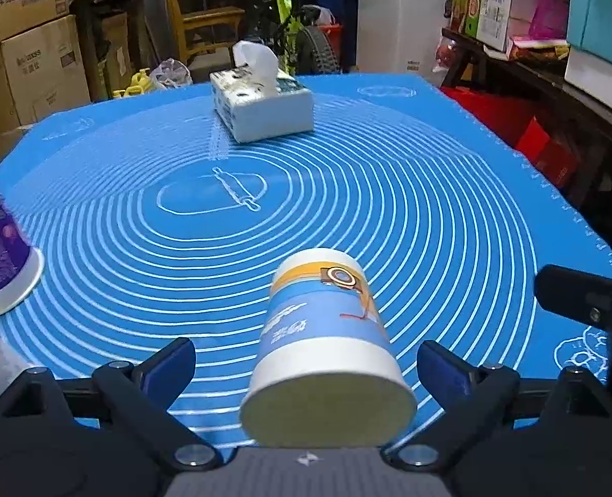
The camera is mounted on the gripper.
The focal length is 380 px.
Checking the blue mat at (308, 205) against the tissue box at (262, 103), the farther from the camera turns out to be the tissue box.
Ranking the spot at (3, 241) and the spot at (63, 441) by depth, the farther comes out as the spot at (3, 241).
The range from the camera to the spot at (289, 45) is 0.96m.
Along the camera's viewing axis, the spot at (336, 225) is 0.28m out.
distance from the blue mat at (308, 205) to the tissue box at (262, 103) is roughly 0.14m
